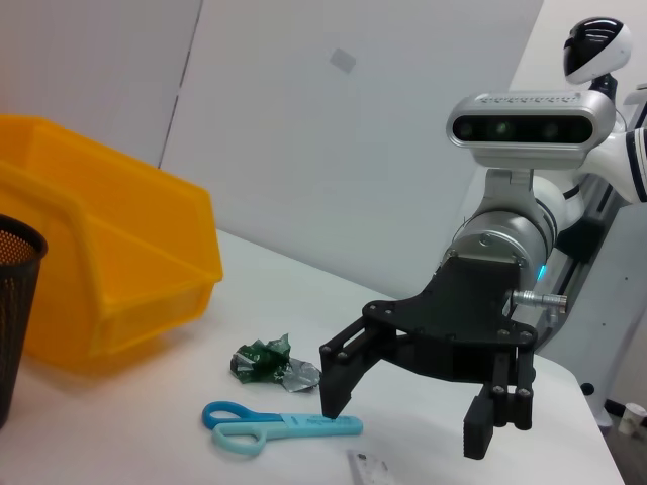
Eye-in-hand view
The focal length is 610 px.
the blue scissors @ x=278, y=425 camera range - 42 cm
nearer to lens (point x=540, y=120 / point x=165, y=127) - Point x=540, y=120
true distance point x=170, y=88 to the blue scissors @ x=278, y=425 - 53 cm
3D distance between point x=504, y=322 and point x=540, y=120 - 11 cm
point x=50, y=39 to point x=53, y=388 straight line - 33 cm
